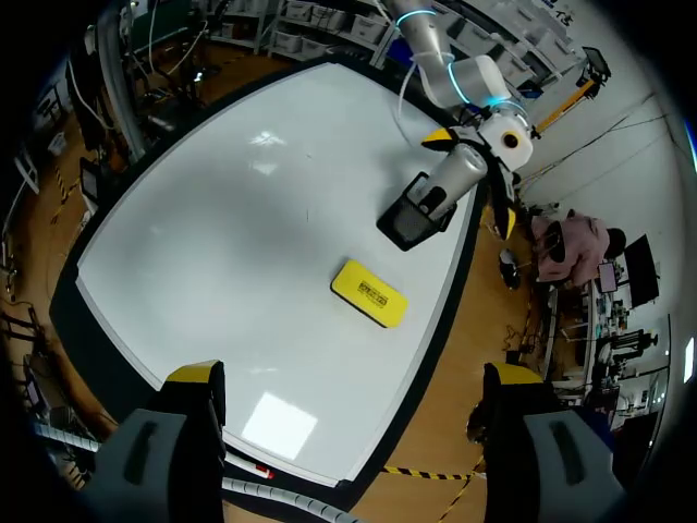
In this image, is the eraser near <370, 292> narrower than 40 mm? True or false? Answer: False.
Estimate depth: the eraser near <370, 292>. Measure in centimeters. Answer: Roughly 31.3 cm.
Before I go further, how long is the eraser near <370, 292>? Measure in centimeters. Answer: Roughly 11.4 cm.
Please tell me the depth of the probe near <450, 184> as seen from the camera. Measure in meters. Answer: Roughly 0.261 m.
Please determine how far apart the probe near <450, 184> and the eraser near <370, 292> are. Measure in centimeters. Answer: Roughly 17.9 cm.
